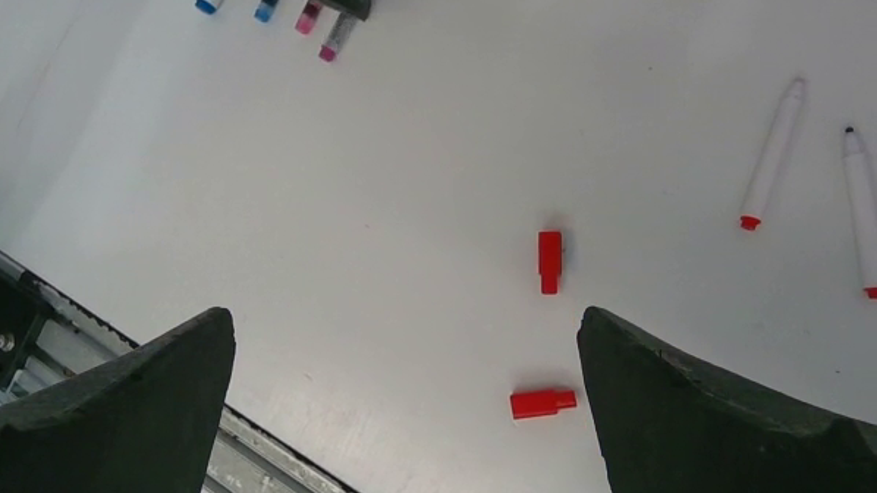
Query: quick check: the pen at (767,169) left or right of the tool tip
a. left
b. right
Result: b. right
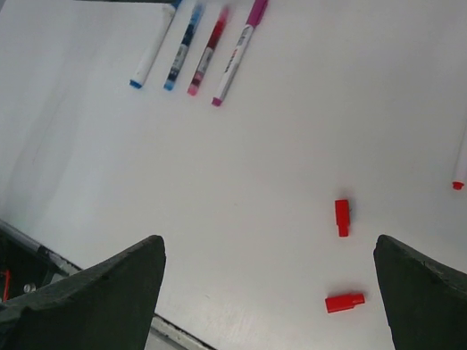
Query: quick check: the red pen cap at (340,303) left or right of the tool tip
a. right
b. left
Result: a. right
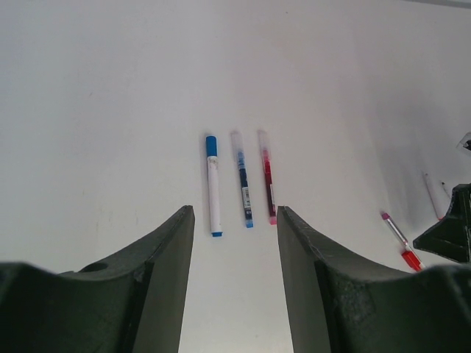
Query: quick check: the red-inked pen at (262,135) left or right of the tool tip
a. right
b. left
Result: a. right
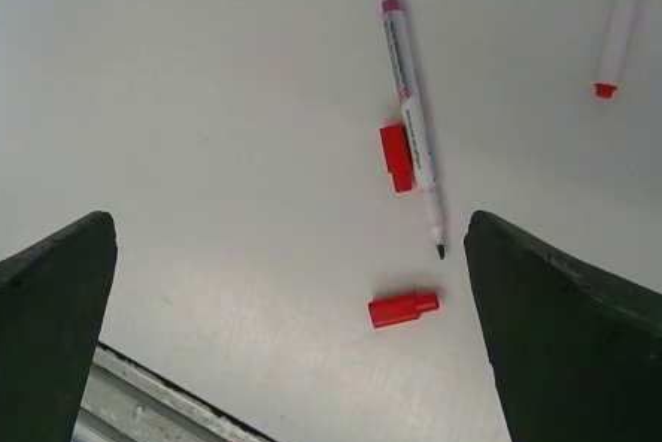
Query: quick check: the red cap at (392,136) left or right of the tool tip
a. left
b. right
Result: b. right
